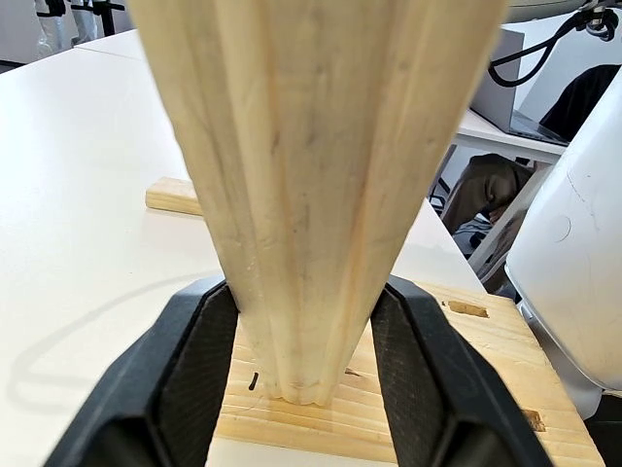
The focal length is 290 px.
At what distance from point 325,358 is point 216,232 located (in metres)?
0.07

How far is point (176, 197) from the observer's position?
0.28m

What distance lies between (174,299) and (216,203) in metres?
0.03

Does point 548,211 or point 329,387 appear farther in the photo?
point 548,211

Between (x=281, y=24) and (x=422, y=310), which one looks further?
(x=422, y=310)

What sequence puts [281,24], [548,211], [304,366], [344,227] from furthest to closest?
1. [548,211]
2. [304,366]
3. [344,227]
4. [281,24]

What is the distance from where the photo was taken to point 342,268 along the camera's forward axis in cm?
6.8

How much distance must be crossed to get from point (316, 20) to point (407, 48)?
13 millimetres

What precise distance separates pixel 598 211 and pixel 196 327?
0.26 m

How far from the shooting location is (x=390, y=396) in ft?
0.24

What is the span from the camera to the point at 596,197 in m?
0.20

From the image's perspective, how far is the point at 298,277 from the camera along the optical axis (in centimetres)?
7.3

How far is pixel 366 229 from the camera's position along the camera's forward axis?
6.0cm

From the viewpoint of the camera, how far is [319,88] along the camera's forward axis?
4.4 cm

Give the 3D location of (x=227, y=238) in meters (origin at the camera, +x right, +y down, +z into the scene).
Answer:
(-0.018, -0.003, 0.064)

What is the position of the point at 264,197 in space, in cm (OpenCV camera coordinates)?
(-0.9, -1.1, 5.6)

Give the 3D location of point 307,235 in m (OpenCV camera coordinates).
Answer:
(-0.001, -0.004, 0.063)

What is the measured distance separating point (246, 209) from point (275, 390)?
9.8cm

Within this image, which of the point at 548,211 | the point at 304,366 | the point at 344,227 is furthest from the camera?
the point at 548,211

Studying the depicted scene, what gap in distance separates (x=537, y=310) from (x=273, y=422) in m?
0.23

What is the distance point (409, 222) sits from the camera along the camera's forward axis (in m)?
0.06

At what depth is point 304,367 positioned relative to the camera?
4.36 inches

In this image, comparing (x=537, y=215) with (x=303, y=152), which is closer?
(x=303, y=152)
